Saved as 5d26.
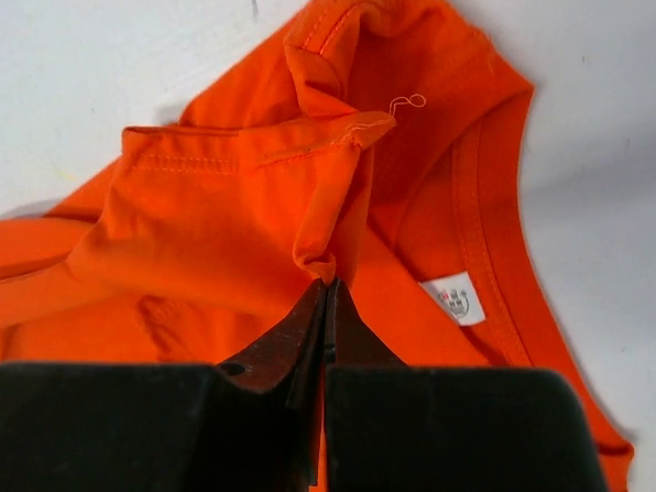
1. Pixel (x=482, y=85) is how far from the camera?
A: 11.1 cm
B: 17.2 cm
B
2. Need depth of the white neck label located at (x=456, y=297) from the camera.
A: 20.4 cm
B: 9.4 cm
A
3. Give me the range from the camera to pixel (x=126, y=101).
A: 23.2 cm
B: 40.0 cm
A
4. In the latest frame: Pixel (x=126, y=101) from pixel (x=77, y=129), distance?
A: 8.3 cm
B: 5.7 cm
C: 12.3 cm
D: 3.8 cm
D
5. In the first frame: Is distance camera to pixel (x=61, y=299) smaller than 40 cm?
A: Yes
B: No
A
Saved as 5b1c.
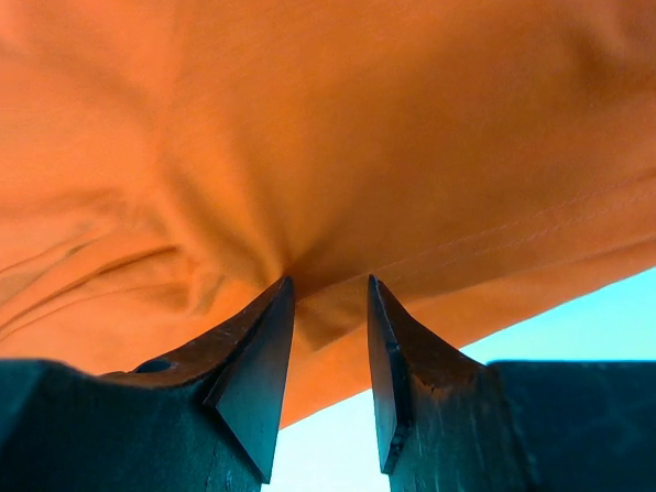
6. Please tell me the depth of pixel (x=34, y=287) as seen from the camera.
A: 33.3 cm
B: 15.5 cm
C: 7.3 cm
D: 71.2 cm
B
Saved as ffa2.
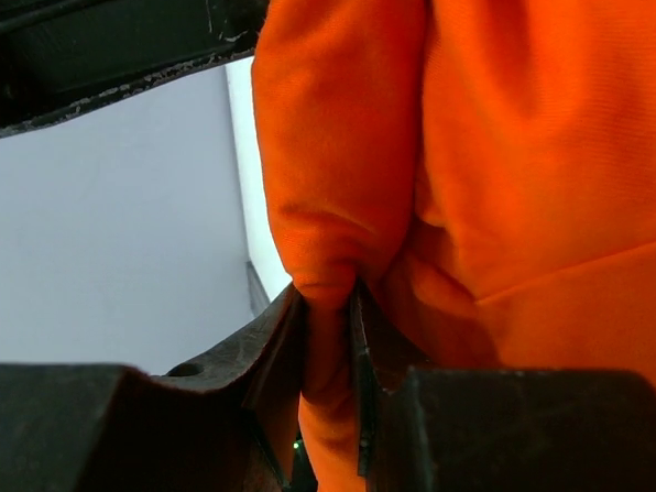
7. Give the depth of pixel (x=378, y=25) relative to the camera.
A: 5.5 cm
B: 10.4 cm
B
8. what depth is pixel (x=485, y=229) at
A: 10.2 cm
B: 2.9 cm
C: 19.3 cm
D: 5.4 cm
A
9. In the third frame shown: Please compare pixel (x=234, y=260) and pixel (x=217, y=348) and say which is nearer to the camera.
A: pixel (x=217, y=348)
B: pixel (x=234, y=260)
A
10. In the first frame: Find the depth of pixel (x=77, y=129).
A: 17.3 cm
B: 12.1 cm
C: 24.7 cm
C
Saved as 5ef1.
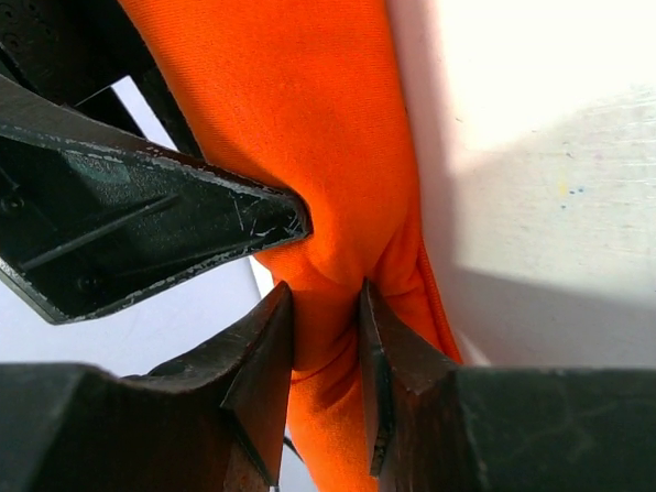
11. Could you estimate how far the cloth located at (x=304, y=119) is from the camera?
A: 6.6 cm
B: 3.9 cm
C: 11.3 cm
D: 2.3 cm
C
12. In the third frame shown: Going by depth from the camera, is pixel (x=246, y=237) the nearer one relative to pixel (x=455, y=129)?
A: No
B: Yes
A
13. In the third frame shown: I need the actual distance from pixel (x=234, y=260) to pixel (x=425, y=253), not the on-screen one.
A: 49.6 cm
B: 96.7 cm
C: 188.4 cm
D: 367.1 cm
A
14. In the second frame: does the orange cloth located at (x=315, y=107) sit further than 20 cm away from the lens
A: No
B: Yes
A
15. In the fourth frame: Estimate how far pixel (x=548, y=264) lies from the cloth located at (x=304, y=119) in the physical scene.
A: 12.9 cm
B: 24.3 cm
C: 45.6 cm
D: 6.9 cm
D
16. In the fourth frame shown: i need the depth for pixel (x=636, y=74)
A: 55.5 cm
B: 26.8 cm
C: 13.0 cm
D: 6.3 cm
D
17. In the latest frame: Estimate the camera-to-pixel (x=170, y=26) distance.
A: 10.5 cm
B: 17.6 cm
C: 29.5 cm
A
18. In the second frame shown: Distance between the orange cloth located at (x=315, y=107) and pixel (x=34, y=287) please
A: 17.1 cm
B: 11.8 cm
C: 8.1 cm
B
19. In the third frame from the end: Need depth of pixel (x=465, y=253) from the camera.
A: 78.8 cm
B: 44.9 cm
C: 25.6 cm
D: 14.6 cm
D
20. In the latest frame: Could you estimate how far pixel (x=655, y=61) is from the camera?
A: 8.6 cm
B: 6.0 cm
B
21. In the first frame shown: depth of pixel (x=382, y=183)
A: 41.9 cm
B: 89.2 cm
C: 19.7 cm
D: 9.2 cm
C
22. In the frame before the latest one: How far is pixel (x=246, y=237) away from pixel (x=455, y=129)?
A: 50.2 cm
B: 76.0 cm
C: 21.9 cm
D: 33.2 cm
A
